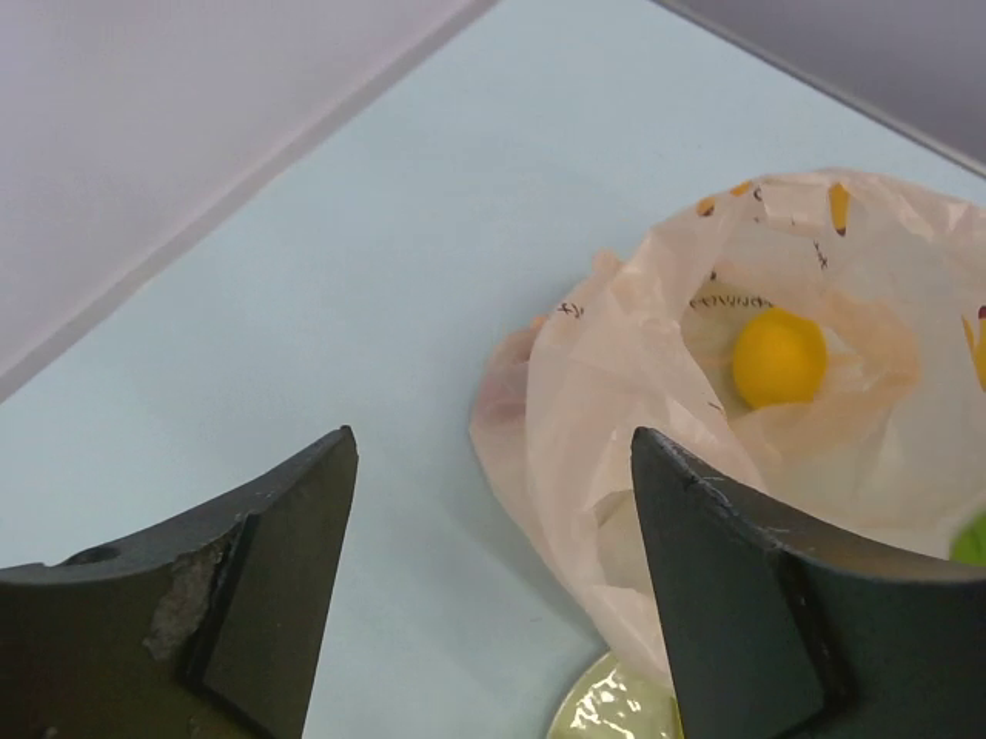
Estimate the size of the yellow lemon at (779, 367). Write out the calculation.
Actual size ~ 7.2 cm
Opposite edges: (773, 307), (783, 403)
Size in the image = sqrt((783 - 773)**2 + (403 - 307)**2) = 97 px
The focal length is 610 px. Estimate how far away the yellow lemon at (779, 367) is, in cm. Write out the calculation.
Depth = focal length * actual size / size in the image = 610 * 7.2 / 97 = 45.3 cm
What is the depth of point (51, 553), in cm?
44.8
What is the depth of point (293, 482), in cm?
10.7
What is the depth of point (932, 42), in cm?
58.6
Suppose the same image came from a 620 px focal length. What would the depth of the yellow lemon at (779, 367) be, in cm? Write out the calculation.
Depth = focal length * actual size / size in the image = 620 * 7.2 / 97 = 46.0 cm
